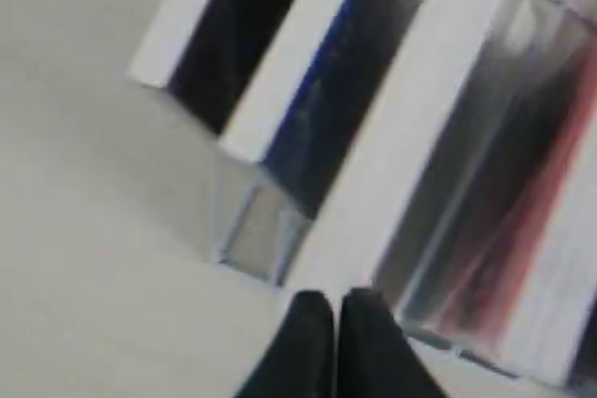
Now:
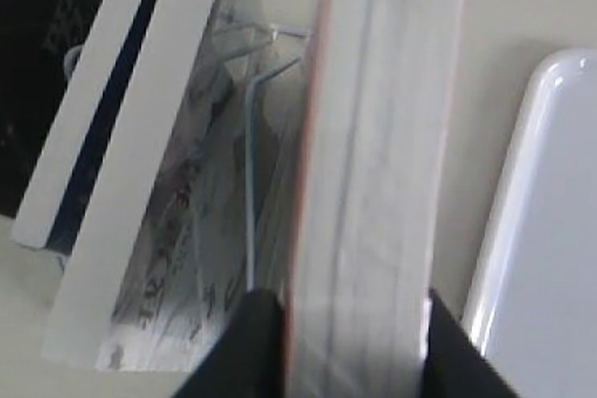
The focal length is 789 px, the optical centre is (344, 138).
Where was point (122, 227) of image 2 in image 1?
[400, 182]
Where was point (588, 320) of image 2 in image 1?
out of view
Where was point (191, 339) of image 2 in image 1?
hidden
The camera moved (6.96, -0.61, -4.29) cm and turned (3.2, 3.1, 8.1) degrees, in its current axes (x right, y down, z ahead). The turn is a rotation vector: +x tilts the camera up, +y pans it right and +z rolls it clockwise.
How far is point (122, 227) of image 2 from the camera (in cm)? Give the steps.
Match in image 1: (400, 182)
Lens distortion: small
Without the rotation = (400, 182) rotated by (-3.2, -3.1, -8.1) degrees = (366, 221)
Parallax in x = 366 - 122 = 244 px
Pixels from centre = 366 - 344 = 22 px
Depth = (focal length * move right - pixels from centre * move ahead) / parallax = (789 * 6.96 - 22 * (-4.29)) / 244 = (5491.44 - (-94.38)) / 244 = 5585.82 / 244 = 22.9 cm
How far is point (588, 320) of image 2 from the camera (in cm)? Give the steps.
Match in image 1: out of view, so can't triangulate
Estimated depth: about 43.1 cm
